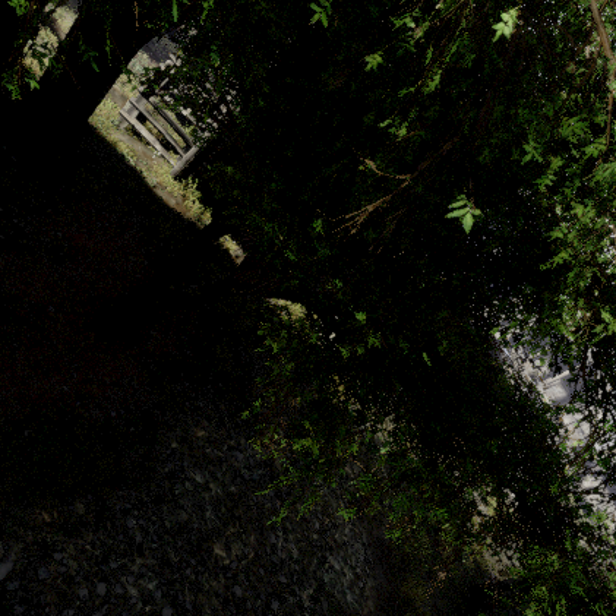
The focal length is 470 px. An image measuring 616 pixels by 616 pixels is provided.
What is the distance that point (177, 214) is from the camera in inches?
518

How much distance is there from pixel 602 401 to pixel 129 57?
1019 centimetres

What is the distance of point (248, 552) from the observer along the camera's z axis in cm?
814

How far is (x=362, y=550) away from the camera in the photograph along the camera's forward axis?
1101 cm

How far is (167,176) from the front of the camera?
555 inches

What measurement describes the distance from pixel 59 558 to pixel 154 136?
45.4 ft

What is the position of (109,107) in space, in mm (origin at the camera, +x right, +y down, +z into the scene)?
(-6242, -6154, 14112)

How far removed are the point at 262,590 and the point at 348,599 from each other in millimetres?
2598

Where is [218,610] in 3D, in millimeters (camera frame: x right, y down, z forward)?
(-1449, 4750, 6993)

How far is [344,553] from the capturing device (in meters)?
10.4

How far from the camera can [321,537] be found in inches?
396

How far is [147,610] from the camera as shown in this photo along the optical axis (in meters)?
6.10

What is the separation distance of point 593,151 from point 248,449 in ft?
29.4

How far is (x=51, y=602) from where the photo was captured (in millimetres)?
5251

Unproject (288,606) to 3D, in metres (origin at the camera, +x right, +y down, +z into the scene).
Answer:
(-0.41, 5.38, 8.18)

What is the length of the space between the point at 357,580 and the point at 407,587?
1949 mm

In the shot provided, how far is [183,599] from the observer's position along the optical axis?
21.7 feet
